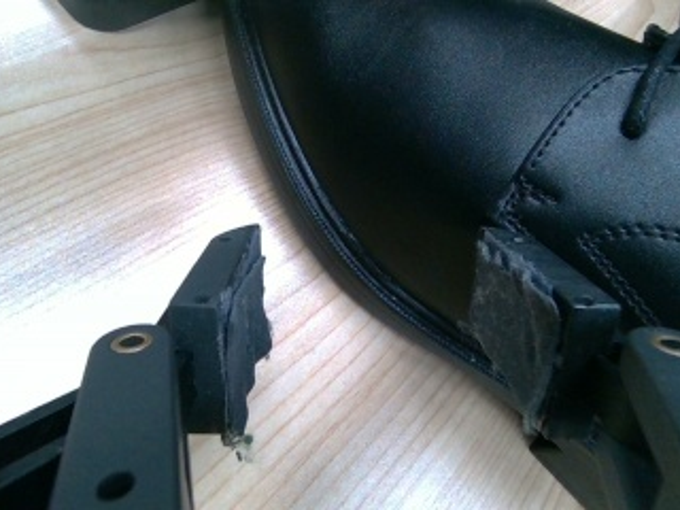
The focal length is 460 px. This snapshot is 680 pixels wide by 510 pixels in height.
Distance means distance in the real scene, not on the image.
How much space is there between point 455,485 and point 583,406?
81 millimetres

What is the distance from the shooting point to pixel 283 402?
0.134 m

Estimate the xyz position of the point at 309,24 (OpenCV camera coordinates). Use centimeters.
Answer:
(-0.9, -6.8, 13.5)

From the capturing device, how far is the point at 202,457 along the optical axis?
12.2 centimetres

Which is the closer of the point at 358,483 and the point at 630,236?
the point at 630,236

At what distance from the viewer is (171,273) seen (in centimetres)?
13.5

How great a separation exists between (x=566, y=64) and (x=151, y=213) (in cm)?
11.5

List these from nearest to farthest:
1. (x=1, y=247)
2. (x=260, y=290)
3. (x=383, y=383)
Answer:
(x=260, y=290), (x=1, y=247), (x=383, y=383)

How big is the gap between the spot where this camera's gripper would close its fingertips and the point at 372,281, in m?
0.031

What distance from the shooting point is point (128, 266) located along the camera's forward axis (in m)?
0.131

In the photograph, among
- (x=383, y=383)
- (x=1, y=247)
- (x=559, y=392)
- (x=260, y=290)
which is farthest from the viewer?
(x=383, y=383)

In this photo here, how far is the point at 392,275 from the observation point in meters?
0.139

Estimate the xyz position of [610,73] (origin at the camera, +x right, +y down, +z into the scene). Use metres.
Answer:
(0.053, -0.036, 0.092)

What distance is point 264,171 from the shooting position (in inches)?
6.20

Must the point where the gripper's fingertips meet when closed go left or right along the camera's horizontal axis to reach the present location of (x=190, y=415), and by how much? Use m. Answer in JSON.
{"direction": "left", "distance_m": 0.031}

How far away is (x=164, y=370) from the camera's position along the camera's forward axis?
0.207 feet

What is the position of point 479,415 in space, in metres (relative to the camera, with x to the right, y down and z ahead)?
(0.046, 0.054, 0.155)

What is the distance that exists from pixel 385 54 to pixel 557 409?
0.089m

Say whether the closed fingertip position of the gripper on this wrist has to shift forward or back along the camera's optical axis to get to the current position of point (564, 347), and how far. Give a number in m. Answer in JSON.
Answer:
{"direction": "back", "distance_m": 0.038}

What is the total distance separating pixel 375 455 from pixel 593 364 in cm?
8.2

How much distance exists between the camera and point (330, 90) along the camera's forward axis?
0.133 m

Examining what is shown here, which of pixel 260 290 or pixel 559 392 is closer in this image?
pixel 559 392

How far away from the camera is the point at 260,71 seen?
141 millimetres

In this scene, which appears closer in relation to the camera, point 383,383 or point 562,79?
point 562,79

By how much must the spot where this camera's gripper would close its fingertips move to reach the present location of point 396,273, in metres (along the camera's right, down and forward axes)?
(0.010, 0.003, 0.023)

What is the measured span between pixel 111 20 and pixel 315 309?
11.8 cm

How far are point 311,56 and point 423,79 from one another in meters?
0.045
